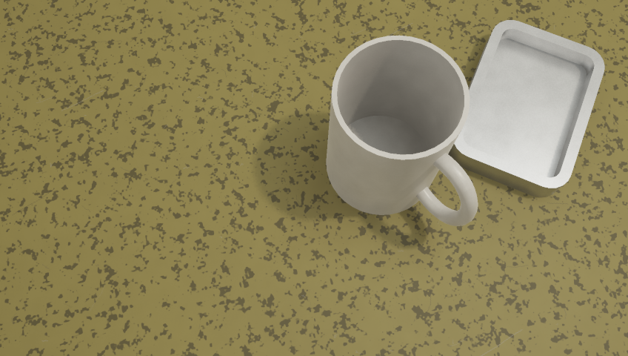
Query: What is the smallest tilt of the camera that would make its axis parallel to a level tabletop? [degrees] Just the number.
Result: 70
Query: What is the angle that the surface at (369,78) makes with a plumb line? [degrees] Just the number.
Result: 0
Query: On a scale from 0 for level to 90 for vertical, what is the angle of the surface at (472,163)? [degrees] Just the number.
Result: 90
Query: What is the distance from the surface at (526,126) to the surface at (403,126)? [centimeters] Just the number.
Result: 8.8
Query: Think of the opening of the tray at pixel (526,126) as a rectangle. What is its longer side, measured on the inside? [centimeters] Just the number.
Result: 10.4
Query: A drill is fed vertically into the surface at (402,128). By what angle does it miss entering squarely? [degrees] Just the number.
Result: 0
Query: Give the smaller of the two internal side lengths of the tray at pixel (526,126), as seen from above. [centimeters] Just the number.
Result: 7.0
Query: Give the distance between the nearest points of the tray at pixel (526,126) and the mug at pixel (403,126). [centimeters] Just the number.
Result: 1.1
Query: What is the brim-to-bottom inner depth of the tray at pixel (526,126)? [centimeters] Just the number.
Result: 1.3
